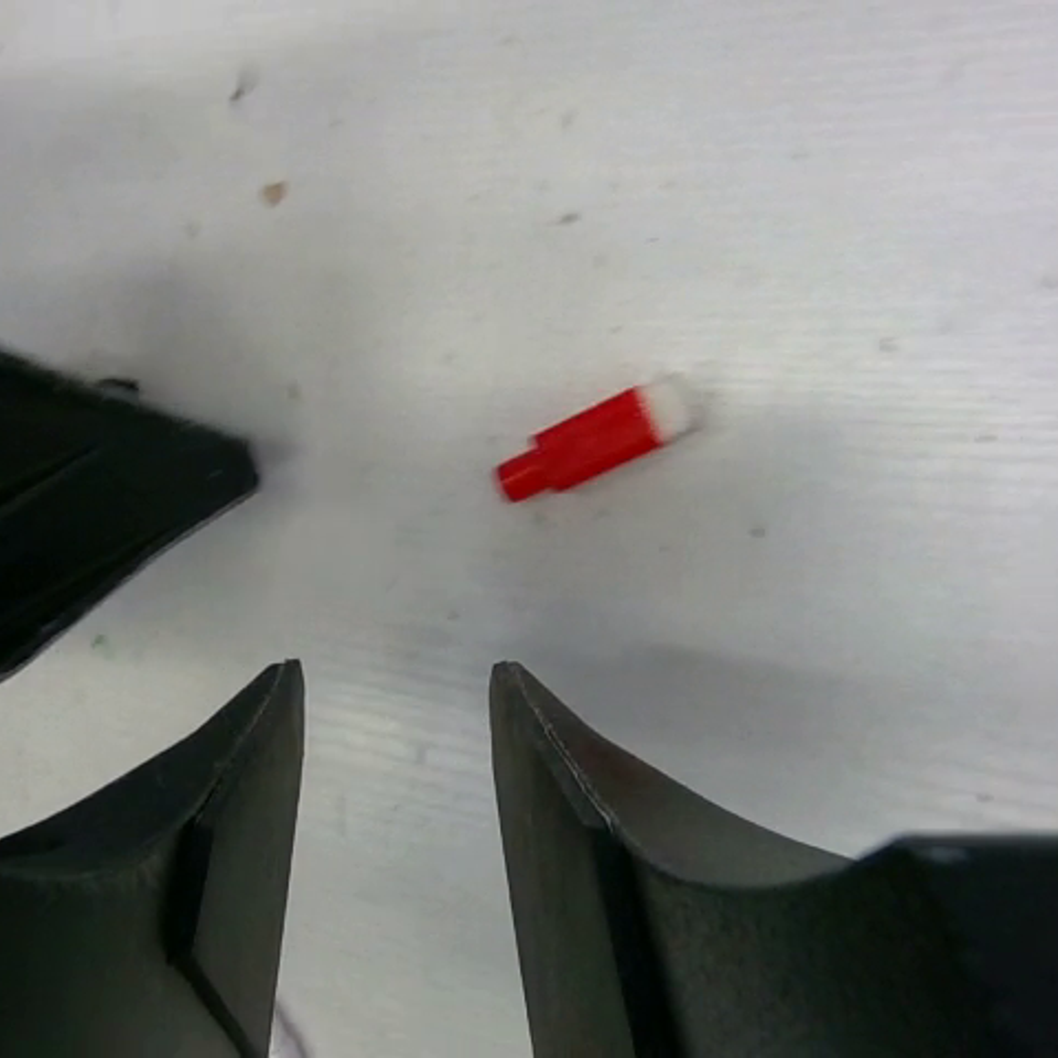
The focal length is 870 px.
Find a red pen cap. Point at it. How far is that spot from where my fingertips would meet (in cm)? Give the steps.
Where the fingertips would meet: at (395, 647), depth ≈ 14.9 cm
Red pen cap: at (594, 441), depth ≈ 17.1 cm
Forward = object depth − fingertip depth = 17.1 − 14.9 = 2.2 cm
Right of the fingertips ≈ 3.9 cm
Down from the fingertips ≈ -3.8 cm
Distance = √(forward² + right² + down²) = √(2.2² + 3.9² + (-3.8)²) = 5.9 cm
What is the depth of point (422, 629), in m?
0.199
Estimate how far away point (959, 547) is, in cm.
15.8
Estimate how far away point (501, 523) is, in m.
0.190
